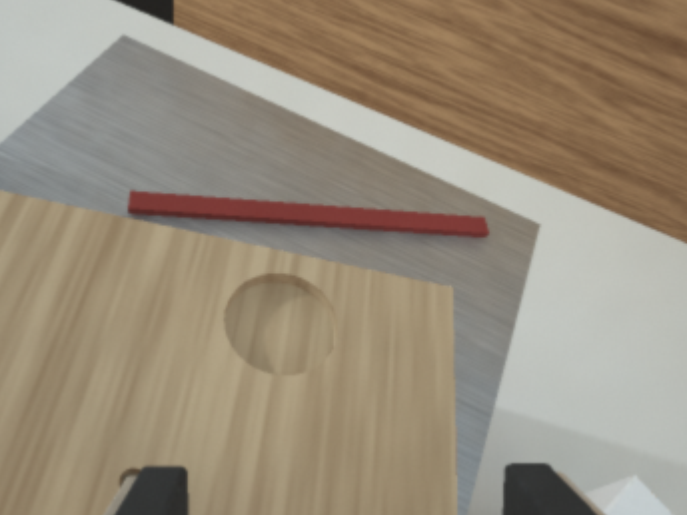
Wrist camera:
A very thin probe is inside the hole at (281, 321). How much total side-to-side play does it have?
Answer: 3 cm
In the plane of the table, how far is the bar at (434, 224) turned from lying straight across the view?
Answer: 6 degrees
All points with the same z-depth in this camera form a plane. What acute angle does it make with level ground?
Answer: 37 degrees
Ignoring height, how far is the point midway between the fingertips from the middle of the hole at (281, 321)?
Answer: 6 cm
